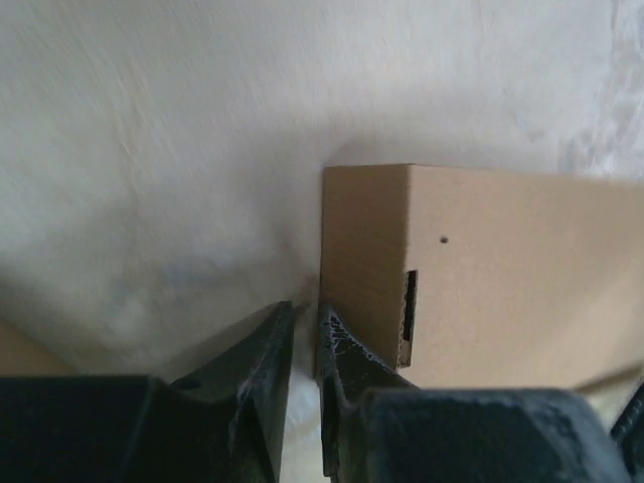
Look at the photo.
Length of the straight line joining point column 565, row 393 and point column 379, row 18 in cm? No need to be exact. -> about 16 cm
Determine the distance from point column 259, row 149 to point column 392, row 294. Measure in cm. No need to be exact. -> about 7 cm
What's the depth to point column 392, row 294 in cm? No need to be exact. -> about 12 cm
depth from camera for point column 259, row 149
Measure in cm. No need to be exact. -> about 14 cm
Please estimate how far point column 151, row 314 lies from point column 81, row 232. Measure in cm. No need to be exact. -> about 3 cm
